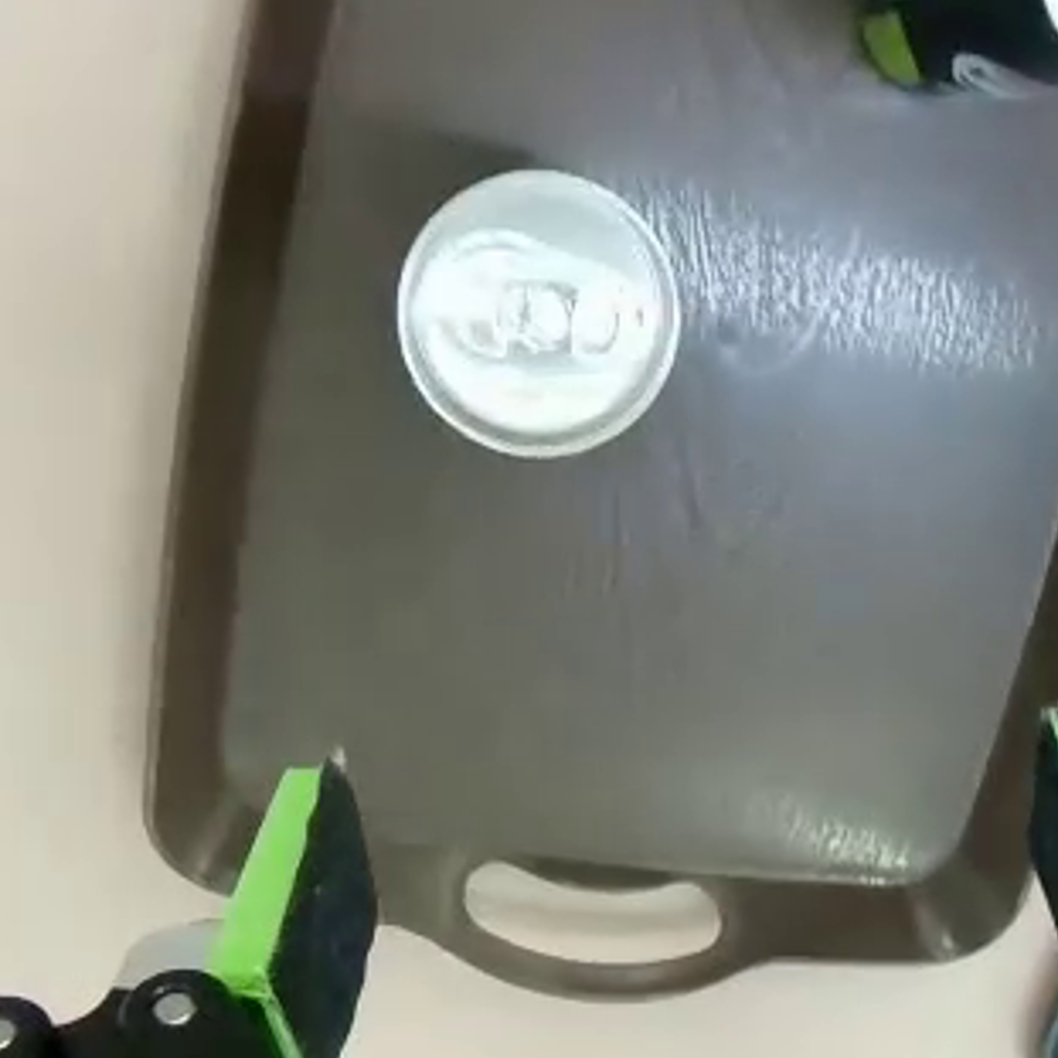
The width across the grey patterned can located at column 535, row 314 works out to 52 mm.
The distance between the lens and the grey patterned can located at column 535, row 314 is 226 mm.
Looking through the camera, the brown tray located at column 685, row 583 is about 369 mm away.
